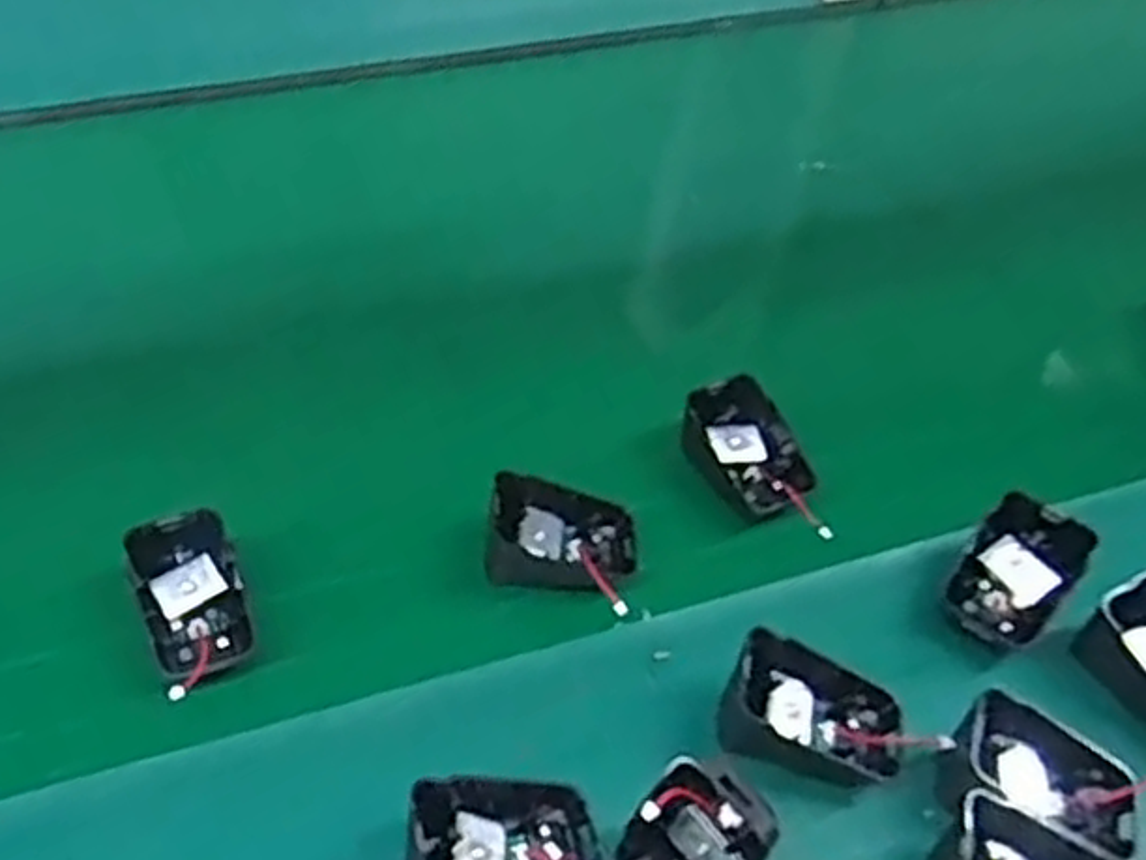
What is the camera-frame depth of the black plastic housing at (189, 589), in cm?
49.1
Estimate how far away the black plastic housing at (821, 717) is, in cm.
46.0
